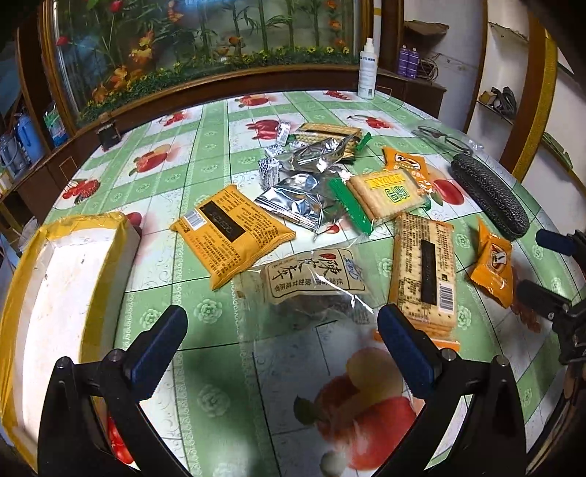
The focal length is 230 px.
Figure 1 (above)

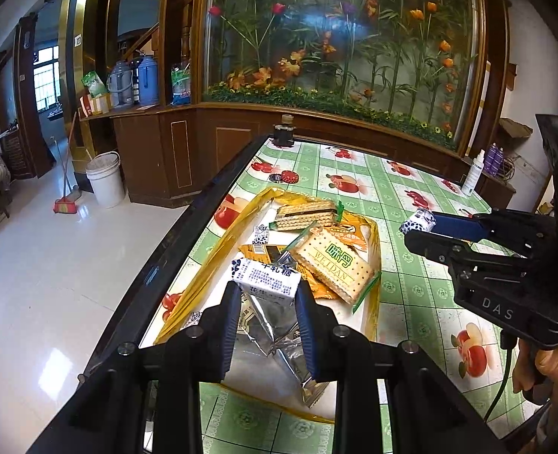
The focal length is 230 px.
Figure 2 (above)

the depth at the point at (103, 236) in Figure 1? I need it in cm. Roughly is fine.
About 20 centimetres
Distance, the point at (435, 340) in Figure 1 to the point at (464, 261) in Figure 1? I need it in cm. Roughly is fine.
About 10 centimetres
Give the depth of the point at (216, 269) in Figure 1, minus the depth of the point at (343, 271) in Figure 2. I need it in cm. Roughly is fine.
-8 centimetres
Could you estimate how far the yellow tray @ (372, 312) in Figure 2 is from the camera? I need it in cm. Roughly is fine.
About 23 centimetres
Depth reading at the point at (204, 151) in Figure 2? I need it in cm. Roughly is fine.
About 144 centimetres
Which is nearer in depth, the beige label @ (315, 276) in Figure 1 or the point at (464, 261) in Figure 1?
The beige label @ (315, 276) in Figure 1
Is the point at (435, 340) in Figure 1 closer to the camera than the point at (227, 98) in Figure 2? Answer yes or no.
Yes
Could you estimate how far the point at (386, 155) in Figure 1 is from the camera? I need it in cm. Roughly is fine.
About 27 centimetres
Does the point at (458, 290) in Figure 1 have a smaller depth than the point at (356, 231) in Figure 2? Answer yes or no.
Yes
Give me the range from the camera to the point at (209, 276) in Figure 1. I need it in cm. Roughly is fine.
About 18 centimetres
